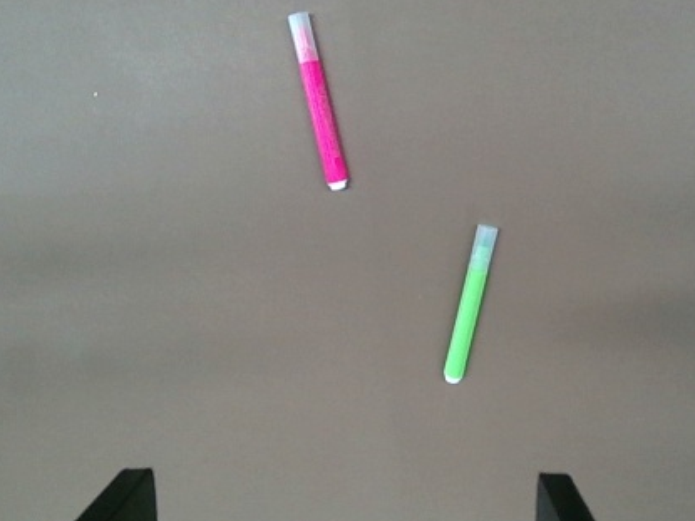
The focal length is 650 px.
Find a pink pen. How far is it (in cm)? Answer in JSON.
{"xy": [312, 71], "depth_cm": 48.3}
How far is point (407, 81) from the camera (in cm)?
48.5
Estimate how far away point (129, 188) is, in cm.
53.2
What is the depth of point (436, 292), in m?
0.520
